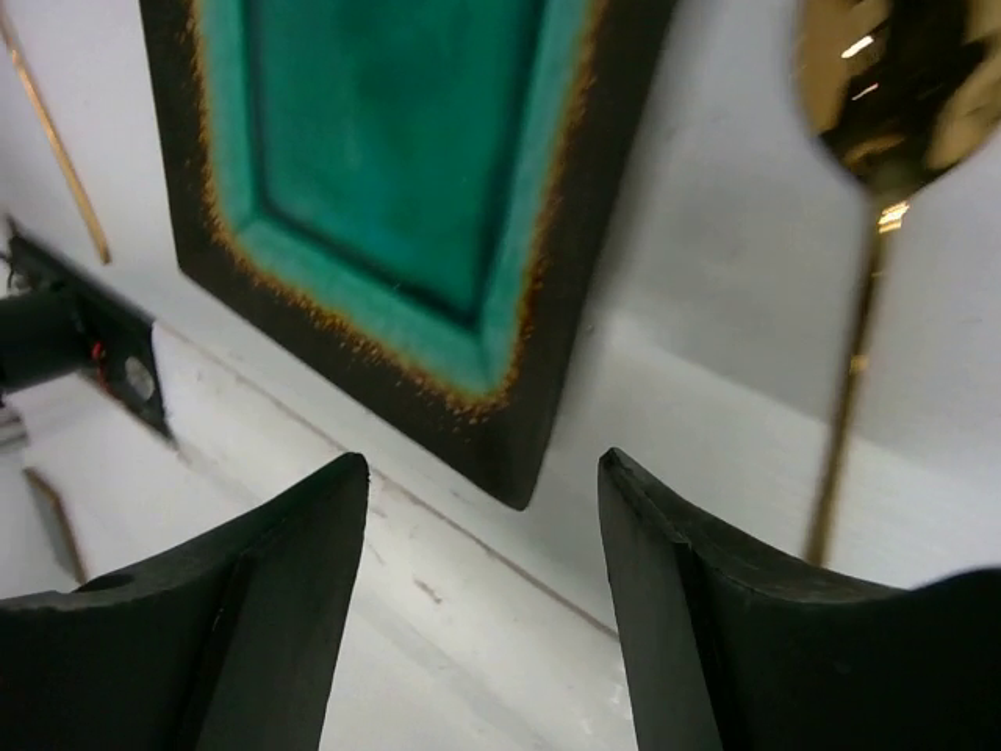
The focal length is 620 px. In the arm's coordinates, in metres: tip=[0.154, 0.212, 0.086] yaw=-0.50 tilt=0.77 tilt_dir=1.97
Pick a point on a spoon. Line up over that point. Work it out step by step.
Spoon: pixel (898, 74)
Where the gripper would land: (604, 377)
Offset right in the image ≈ 0.063 m
Offset up in the image ≈ 0.082 m
Image right, in the arm's axes = (cos(yaw), sin(yaw)) = (cos(-0.50), sin(-0.50)) = (0.878, -0.479)
Image up, in the arm's axes = (-sin(yaw), cos(yaw)) = (0.479, 0.878)
Move = offset right × image right + offset up × image up = 0.063 × (0.878, -0.479) + 0.082 × (0.479, 0.878) = (0.095, 0.042) m
Target = tip + move = (0.154, 0.212) + (0.095, 0.042) = (0.249, 0.254) m
Length of the move = √(0.095² + 0.042²) = 0.104 m
Already lined up (within 0.02 m)? 0.104 ≥ 0.02, so no
